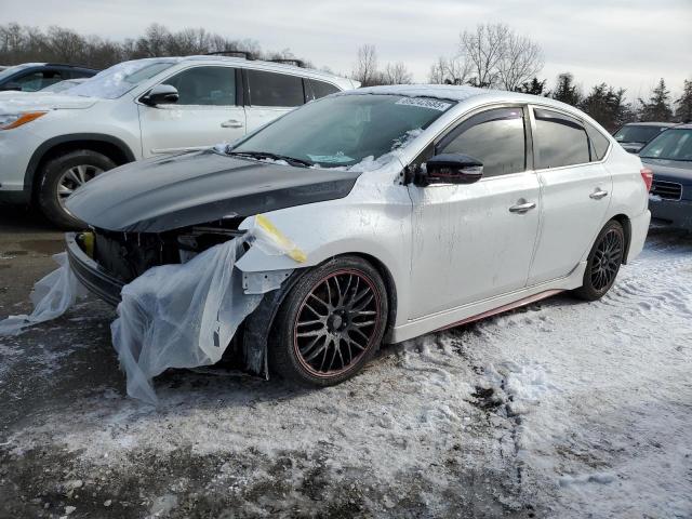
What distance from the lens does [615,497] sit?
241cm

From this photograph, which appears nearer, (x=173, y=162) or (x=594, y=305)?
(x=173, y=162)

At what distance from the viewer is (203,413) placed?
9.27ft

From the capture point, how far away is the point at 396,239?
313 cm

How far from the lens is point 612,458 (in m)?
2.68

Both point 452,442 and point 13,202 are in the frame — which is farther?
point 13,202

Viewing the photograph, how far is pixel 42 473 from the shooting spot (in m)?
2.33

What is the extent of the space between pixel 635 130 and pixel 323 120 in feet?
35.7

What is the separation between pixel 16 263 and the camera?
4973mm

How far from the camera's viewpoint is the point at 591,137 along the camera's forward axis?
15.2 feet

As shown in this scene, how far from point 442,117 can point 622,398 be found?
1.91 metres

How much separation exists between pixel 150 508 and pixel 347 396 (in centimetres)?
118

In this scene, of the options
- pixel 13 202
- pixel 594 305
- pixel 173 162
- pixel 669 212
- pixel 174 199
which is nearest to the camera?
pixel 174 199

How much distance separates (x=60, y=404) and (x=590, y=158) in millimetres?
4004

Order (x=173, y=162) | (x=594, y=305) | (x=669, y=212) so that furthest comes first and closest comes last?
(x=669, y=212)
(x=594, y=305)
(x=173, y=162)

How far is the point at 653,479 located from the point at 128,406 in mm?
2432

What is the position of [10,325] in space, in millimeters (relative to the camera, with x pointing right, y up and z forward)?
(-2069, -410, 3592)

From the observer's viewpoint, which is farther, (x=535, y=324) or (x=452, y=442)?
(x=535, y=324)

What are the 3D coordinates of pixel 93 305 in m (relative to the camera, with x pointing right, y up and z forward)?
(-1.76, -0.32, 4.07)

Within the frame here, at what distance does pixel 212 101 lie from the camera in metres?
6.63

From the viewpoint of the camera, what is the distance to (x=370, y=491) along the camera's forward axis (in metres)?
2.36

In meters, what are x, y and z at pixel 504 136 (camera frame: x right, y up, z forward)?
(1.04, 0.81, 3.83)

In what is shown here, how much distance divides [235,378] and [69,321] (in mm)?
1356
